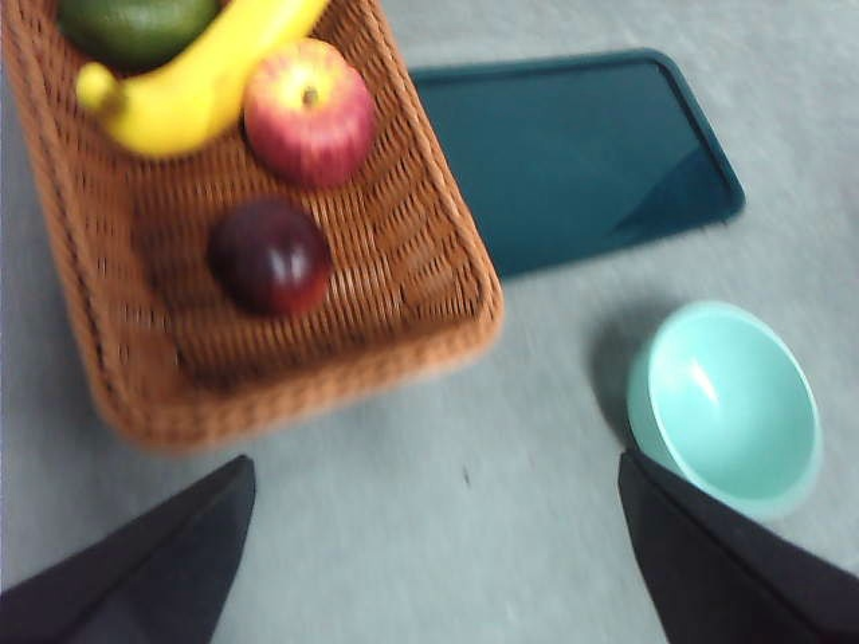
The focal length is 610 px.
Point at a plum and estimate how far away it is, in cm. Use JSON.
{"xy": [270, 256], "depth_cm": 28.6}
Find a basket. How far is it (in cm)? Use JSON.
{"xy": [443, 287], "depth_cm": 34.2}
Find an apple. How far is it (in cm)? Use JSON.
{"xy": [310, 112], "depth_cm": 31.3}
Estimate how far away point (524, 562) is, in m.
0.34
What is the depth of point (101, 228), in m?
0.29
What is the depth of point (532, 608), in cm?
33.8
